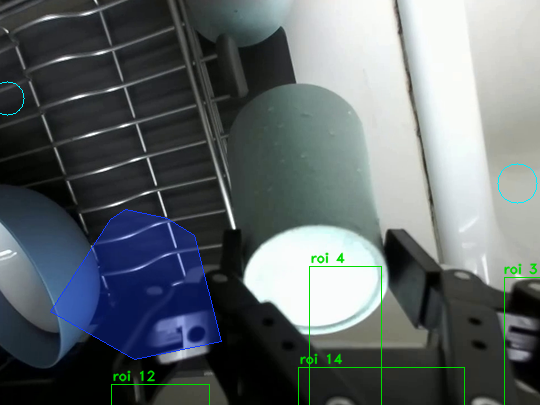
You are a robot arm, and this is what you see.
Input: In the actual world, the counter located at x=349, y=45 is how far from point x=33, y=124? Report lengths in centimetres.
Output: I get 29.1 centimetres.
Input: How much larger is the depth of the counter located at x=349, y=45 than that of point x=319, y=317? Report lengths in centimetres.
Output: The counter located at x=349, y=45 is farther by 17.9 centimetres.
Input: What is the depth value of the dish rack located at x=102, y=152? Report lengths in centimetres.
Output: Somewhere near 36.4 centimetres.
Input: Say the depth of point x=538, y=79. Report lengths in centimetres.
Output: I'd say 48.8 centimetres.
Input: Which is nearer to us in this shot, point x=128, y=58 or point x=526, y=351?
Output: Point x=526, y=351 is closest.
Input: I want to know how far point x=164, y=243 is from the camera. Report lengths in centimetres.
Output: 37.3 centimetres.
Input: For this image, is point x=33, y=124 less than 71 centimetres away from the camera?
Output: yes
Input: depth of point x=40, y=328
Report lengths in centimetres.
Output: About 39.3 centimetres.
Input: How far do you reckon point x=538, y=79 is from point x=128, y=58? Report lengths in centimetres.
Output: Looks like 44.5 centimetres.
